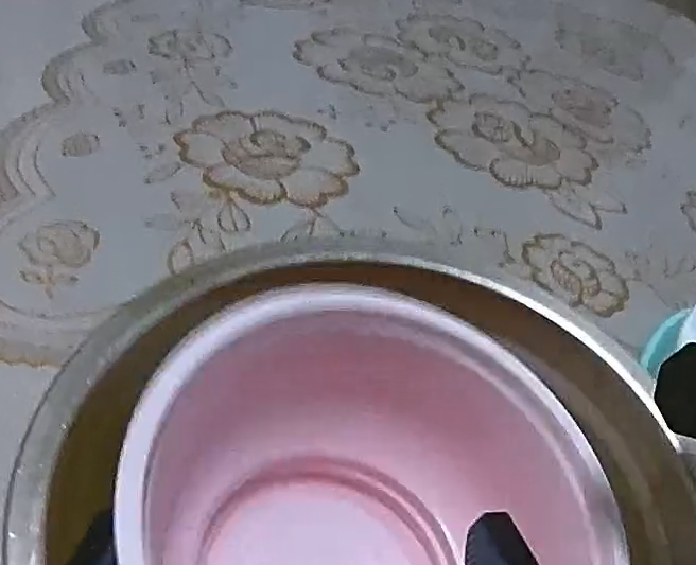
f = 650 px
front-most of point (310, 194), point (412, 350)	Point (412, 350)
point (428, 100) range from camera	40.4 cm
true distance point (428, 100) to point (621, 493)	30.3 cm
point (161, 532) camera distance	11.3 cm
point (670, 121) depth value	48.8 cm
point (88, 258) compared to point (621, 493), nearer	Point (621, 493)
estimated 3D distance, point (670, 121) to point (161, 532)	51.8 cm
